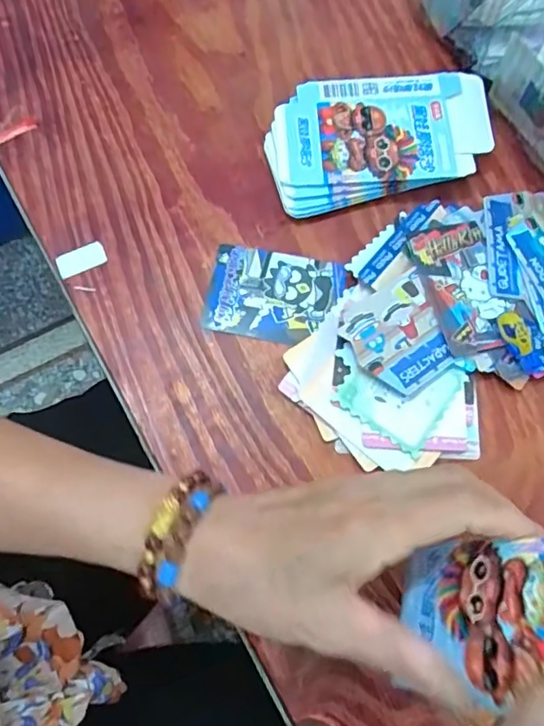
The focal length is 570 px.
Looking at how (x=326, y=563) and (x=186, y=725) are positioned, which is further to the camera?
(x=186, y=725)

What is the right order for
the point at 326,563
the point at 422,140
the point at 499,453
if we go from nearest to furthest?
the point at 326,563 < the point at 499,453 < the point at 422,140

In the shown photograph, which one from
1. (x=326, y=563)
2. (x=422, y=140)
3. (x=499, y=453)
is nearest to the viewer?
(x=326, y=563)

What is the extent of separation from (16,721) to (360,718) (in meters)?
0.18

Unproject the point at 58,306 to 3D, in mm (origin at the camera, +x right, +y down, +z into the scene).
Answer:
(-402, -106, 1079)

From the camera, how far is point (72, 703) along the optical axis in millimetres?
303

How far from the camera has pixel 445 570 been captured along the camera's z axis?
266 millimetres

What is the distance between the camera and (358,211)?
39.9cm

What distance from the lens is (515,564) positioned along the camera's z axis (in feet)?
0.77

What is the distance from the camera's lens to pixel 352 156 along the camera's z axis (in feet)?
1.28

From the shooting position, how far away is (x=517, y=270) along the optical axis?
371mm

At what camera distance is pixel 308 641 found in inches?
9.06

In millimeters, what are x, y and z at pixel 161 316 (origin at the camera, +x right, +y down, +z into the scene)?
(-72, -30, 375)

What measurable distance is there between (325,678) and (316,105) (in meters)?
0.36

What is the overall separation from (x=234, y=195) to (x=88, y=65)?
0.522 feet

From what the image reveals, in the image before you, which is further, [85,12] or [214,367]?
[85,12]

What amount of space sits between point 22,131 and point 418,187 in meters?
0.29

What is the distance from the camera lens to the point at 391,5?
1.473ft

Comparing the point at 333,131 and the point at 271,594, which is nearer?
the point at 271,594

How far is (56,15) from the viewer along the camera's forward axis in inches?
17.97

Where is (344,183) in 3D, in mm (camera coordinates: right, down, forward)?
(49, -121, 386)

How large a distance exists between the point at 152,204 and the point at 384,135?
168mm

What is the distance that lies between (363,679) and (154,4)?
0.50 m
